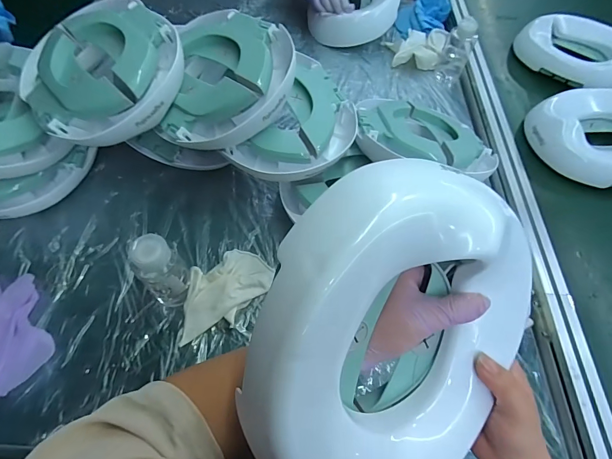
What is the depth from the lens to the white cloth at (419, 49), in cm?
89.5
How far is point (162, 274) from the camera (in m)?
0.470
